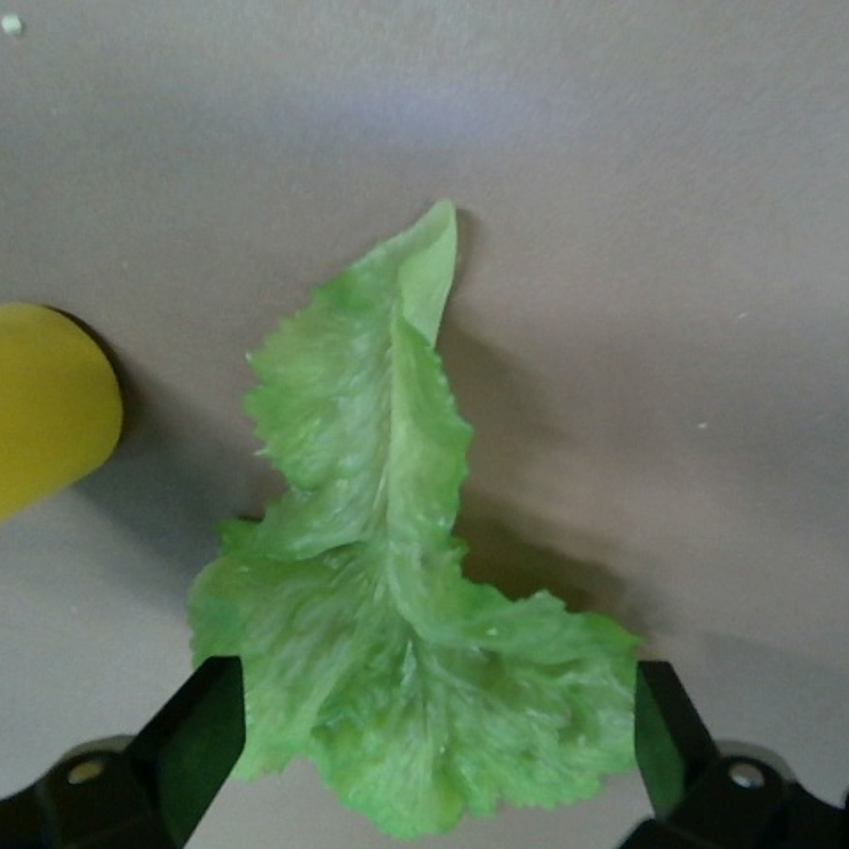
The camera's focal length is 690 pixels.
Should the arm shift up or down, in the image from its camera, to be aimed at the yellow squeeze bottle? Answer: Up.
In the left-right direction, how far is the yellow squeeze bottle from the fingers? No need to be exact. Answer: 4 inches to the left.
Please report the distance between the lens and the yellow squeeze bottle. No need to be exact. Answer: 6 inches.
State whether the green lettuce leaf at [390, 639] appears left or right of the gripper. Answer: Left.
